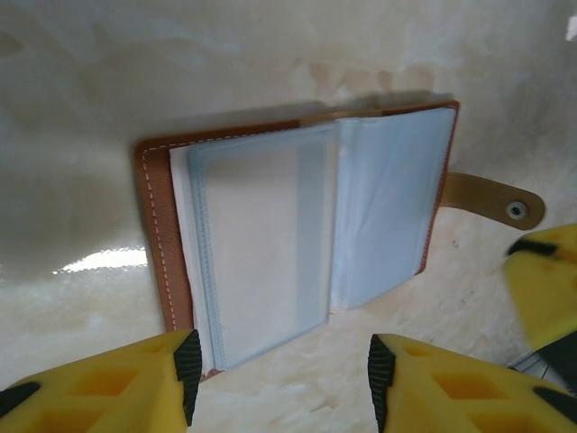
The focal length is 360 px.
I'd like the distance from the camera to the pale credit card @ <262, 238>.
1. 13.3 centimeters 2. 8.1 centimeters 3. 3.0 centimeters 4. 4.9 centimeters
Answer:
1.
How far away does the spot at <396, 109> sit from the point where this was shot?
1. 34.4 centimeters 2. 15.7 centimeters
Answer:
2.
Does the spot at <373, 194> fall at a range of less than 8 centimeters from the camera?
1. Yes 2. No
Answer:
2.
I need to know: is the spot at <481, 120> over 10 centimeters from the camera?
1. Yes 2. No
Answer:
1.
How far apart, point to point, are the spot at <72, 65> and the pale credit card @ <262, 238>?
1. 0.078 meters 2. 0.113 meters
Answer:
1.
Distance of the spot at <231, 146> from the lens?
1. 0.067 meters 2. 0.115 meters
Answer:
2.
